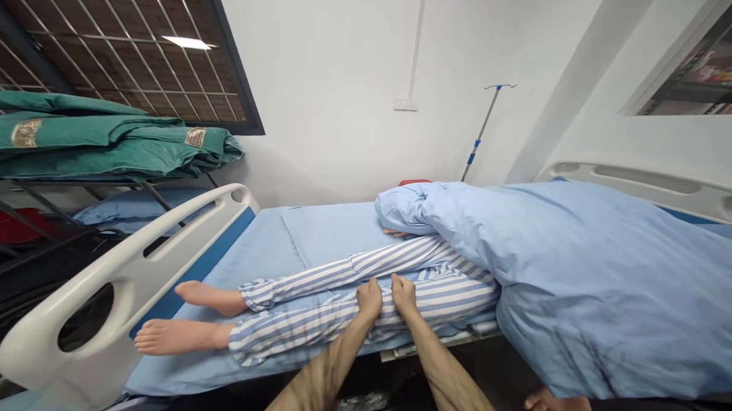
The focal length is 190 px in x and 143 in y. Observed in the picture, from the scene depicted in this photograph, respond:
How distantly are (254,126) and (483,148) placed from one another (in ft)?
5.400

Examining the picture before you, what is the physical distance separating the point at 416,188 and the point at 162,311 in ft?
3.178

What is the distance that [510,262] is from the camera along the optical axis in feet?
1.308

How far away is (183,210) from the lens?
25.97 inches

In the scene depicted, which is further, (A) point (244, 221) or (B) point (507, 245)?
(A) point (244, 221)

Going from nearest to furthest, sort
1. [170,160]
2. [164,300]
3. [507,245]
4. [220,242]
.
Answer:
1. [507,245]
2. [164,300]
3. [220,242]
4. [170,160]

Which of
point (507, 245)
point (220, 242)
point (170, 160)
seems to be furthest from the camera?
point (170, 160)

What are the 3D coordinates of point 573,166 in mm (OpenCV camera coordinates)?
(1473, -361, 1213)

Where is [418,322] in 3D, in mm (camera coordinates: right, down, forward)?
(113, 326, 377)

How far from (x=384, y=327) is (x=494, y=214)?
48.3 cm

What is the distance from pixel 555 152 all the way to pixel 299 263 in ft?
6.154

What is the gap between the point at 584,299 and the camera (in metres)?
0.307

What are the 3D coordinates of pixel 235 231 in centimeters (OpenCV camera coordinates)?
(-58.9, 16.1, 89.6)

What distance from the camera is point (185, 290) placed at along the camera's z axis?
475 mm

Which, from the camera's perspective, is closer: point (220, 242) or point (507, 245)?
point (507, 245)

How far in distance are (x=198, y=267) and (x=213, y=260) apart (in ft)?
0.239

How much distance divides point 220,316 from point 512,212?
0.911 m

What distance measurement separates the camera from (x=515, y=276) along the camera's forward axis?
1.237ft

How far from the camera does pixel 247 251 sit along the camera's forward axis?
2.629 ft

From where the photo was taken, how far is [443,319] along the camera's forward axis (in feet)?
1.517

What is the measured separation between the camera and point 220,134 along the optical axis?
116.8 centimetres

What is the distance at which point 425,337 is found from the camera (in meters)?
0.356

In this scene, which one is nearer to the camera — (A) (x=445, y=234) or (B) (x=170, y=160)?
(A) (x=445, y=234)
